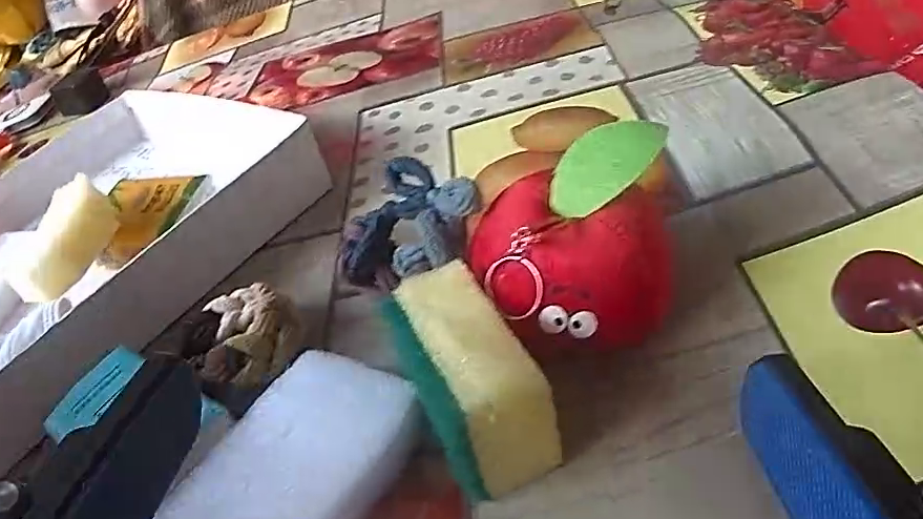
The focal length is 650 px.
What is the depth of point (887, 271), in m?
0.186
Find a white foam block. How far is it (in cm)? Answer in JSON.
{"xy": [294, 479], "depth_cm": 16.2}
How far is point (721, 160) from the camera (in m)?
0.265
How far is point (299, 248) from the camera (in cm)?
30.0
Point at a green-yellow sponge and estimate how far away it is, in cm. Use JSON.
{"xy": [491, 399], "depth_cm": 15.1}
